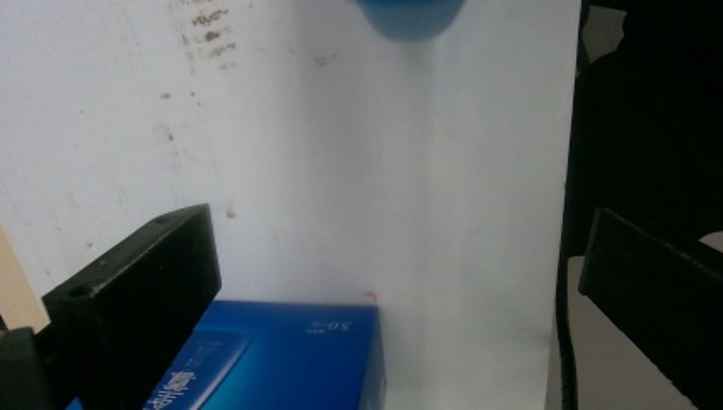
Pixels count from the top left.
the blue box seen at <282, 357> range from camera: 267mm
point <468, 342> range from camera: 313mm
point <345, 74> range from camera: 252mm
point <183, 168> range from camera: 300mm
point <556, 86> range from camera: 234mm
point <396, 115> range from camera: 257mm
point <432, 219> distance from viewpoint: 279mm
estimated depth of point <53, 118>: 303mm
